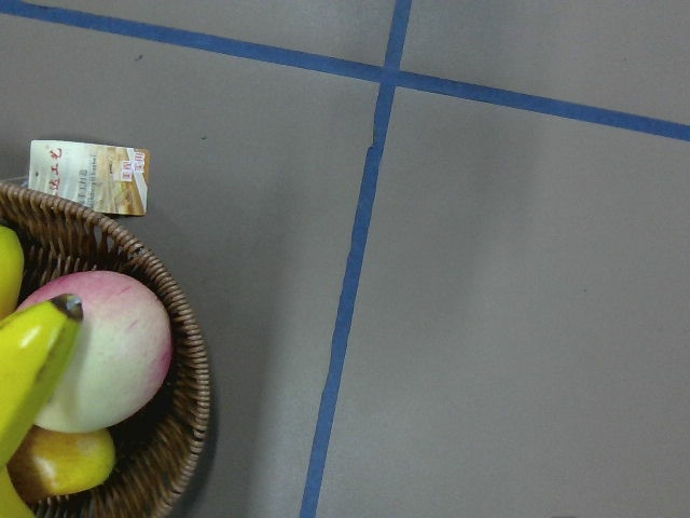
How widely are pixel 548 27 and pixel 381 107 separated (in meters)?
0.119

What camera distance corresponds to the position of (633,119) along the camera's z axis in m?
0.323

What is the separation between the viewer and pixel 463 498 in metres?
0.330

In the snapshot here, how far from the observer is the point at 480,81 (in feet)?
1.052

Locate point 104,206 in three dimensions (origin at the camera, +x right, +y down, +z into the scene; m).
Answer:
(-0.152, -0.032, 0.313)

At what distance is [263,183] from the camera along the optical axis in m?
0.321

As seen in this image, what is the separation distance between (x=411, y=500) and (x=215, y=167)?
0.828ft

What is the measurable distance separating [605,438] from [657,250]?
129 millimetres

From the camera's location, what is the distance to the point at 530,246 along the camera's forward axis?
0.325 m

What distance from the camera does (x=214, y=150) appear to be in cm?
32.0

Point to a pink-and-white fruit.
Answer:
[102, 346]

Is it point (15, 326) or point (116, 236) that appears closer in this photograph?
point (15, 326)

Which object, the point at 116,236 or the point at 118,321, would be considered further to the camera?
the point at 116,236

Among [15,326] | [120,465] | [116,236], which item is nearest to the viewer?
[15,326]

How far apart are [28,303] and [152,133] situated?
0.129 m

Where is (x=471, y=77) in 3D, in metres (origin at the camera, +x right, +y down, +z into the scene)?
(0.081, -0.116, 0.320)

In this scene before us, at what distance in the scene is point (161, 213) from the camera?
32.0 cm

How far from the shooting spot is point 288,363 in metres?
0.324
